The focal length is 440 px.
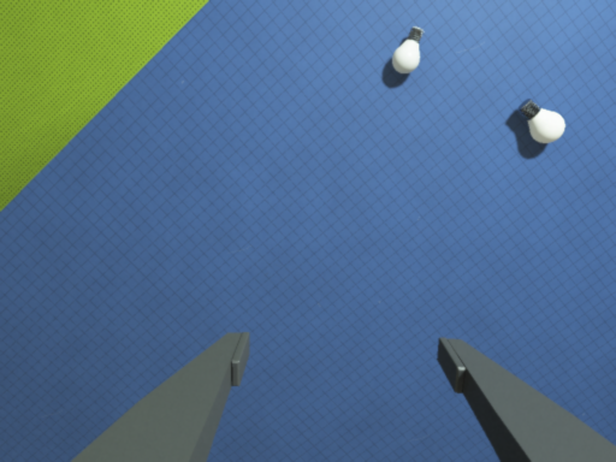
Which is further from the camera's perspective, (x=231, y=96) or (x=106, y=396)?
(x=106, y=396)

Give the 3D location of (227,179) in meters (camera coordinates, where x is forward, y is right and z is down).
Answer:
(0.428, -0.077, -0.050)

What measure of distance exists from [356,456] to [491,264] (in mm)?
259

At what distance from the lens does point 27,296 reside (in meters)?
0.46

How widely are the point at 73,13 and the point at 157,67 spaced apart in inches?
44.16

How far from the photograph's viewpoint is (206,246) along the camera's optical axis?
0.44 metres

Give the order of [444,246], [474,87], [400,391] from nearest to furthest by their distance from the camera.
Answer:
[474,87]
[444,246]
[400,391]

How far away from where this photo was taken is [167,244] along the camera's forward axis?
443 millimetres

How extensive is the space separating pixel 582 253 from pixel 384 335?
0.697 ft

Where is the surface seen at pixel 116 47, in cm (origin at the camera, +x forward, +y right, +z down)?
(128.9, -56.0, -53.5)

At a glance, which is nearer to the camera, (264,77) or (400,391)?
(264,77)

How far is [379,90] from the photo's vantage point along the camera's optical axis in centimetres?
40.7

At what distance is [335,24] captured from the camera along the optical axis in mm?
395

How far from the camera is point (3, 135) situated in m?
1.35

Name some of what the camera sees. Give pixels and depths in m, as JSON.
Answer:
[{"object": "bulb", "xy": [408, 52], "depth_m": 0.378}]

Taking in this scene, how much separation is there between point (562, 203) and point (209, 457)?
1.507 ft

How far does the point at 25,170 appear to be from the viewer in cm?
137.3

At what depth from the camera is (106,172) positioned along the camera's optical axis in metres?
0.43
